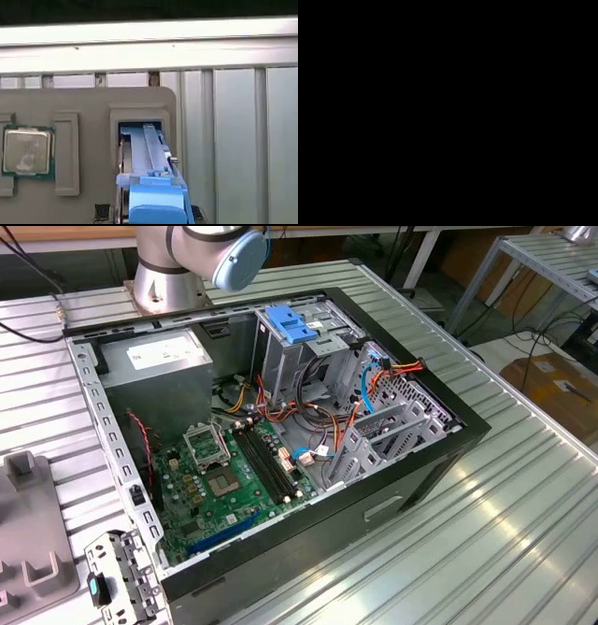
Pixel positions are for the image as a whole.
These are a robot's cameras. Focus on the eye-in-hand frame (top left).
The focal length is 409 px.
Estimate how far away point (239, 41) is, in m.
0.306
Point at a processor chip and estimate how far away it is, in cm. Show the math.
Pixel: (26, 151)
Edges: (26, 176), (29, 126)
Size in pixels = √((29 − 26)² + (176 − 126)²) = 50 px
Real size ≈ 3.5 cm
Distance = focal length × real size ÷ size in pixels = 409 × 3.5 ÷ 50 = 28.6 cm
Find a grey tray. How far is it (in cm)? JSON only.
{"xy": [77, 106], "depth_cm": 29.9}
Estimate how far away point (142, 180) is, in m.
0.146
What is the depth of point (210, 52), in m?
0.306
